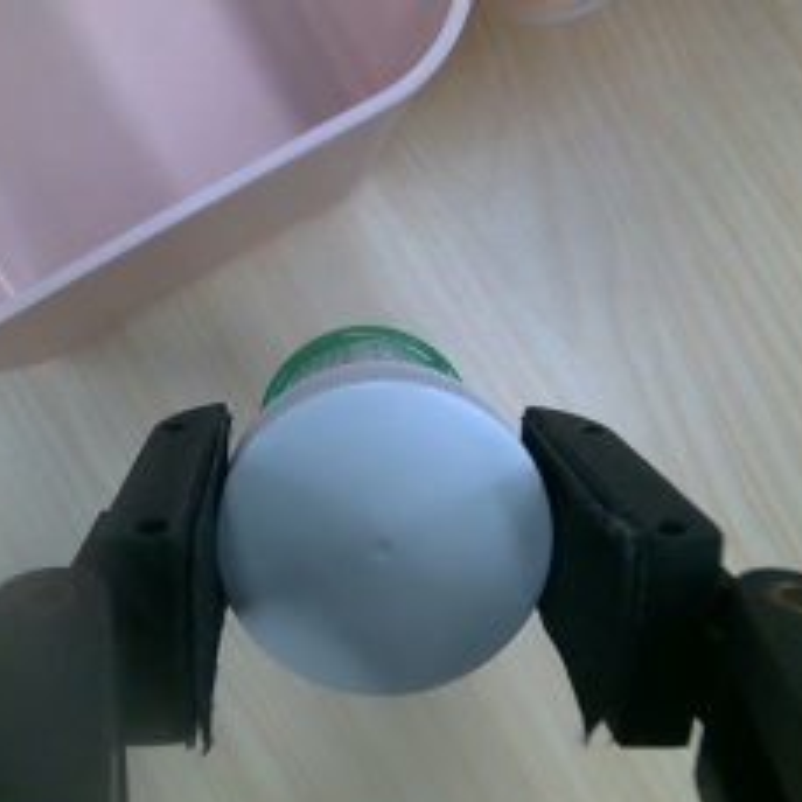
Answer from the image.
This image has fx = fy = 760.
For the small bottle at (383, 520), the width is 4.0 centimetres.
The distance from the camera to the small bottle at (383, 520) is 8.7 centimetres.
